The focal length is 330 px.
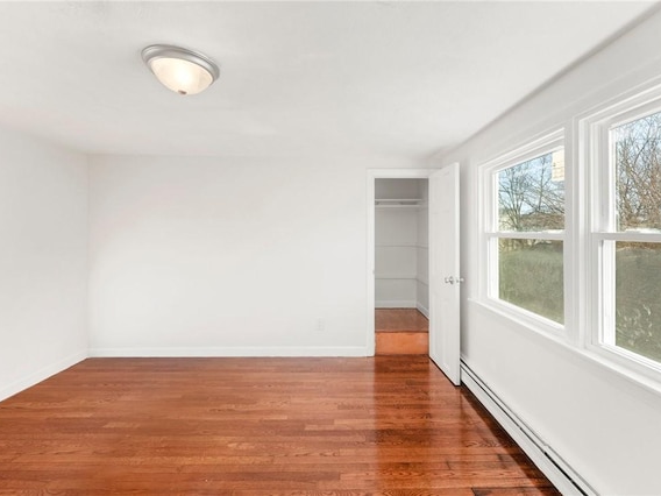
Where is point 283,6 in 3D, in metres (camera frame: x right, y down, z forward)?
(-0.18, -0.93, 1.27)

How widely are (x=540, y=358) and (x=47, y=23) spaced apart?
3009mm

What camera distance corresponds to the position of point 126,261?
3.71 m

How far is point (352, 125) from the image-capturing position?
2604mm

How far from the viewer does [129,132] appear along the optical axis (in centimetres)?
288

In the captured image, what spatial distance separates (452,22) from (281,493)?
2393 millimetres

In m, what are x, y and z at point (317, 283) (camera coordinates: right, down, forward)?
(-0.15, 0.41, 3.74)

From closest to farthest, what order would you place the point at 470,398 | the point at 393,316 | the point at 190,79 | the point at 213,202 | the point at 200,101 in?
the point at 190,79, the point at 200,101, the point at 470,398, the point at 213,202, the point at 393,316

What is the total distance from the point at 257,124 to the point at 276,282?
1.77 metres

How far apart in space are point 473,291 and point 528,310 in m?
0.71

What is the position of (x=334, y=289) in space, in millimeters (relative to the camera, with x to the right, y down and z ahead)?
(49, 472, 3744)

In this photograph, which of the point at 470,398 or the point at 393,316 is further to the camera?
the point at 393,316

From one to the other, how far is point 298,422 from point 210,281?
1.96 meters

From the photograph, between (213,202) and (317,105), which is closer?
(317,105)

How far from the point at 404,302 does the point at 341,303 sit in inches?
80.8

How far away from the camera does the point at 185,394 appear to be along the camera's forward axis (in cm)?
286

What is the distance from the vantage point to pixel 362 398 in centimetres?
274

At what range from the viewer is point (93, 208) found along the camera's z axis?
3697 millimetres

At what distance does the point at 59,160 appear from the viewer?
3319 mm

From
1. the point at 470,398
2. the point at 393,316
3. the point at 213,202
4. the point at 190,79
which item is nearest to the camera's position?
the point at 190,79

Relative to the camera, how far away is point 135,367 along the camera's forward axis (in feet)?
11.3

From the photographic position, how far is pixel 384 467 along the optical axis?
1.92 m

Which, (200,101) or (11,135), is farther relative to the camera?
(11,135)
